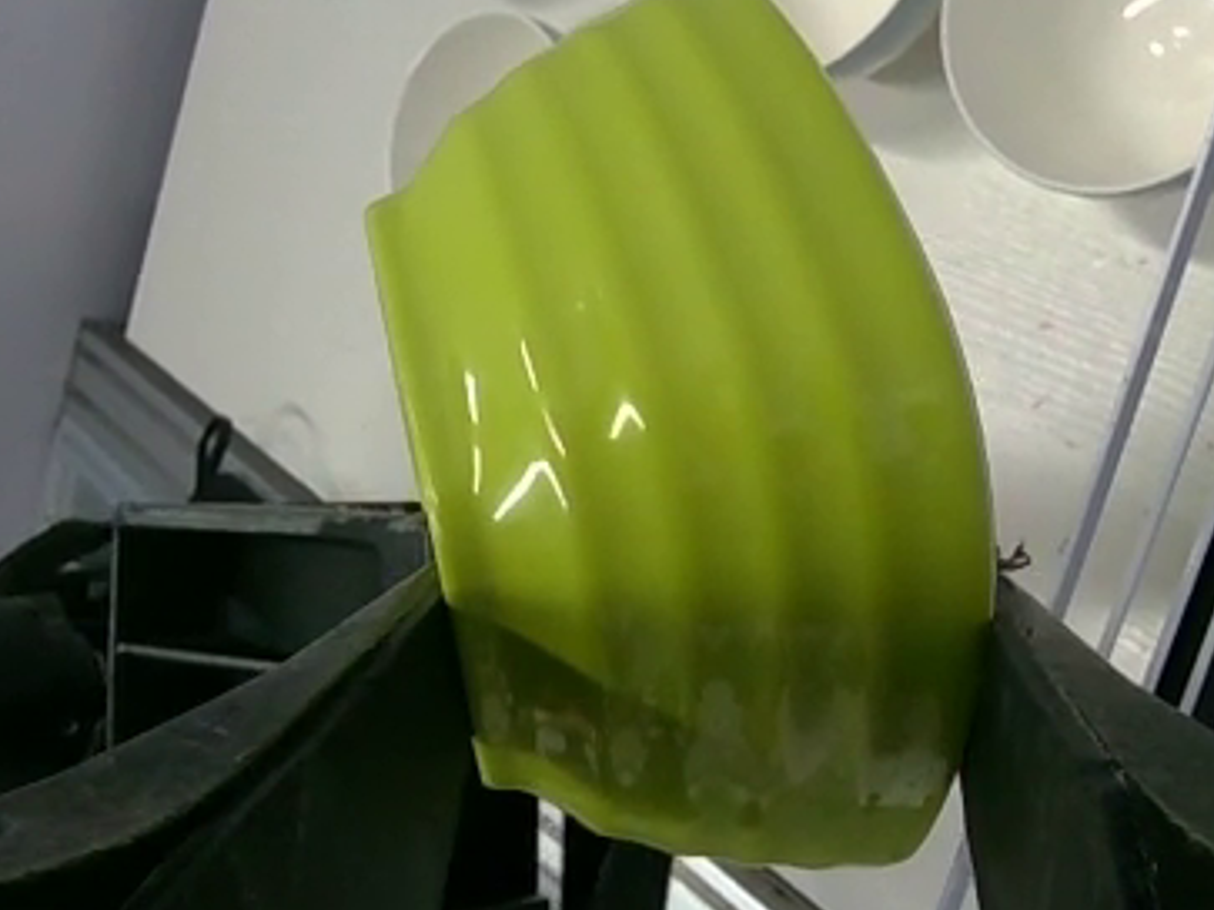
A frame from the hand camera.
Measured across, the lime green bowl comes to 5.4 cm.
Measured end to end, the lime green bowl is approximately 9.5 cm.
